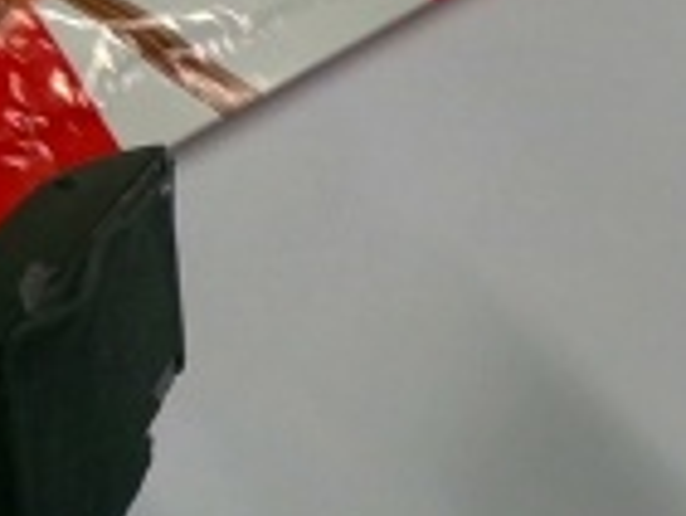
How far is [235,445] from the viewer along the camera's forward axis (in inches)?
6.08

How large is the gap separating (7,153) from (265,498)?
0.065 metres

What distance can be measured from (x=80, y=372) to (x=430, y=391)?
0.084 metres

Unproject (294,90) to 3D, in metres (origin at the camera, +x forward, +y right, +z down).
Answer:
(0.180, -0.008, -0.029)

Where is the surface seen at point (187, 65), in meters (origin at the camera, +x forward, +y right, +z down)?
(0.173, -0.025, -0.031)

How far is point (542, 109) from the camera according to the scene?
0.175 m

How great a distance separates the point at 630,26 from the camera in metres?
0.182

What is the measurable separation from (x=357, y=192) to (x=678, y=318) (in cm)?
5.4

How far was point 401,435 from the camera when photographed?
0.153 metres

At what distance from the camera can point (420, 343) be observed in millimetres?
159

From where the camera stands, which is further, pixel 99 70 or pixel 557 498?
pixel 99 70

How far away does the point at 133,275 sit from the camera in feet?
0.290

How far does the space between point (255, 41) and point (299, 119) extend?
0.015m

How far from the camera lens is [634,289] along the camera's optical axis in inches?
6.30

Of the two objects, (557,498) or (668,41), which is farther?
(668,41)

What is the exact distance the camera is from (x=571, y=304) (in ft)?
0.524

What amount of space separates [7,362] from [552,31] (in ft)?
0.445

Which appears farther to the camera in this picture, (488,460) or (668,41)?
(668,41)

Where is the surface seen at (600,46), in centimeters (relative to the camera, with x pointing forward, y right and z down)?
(18.0, 4.6, -3.7)

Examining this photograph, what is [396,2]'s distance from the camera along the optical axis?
18.2 centimetres

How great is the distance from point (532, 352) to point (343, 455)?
31mm
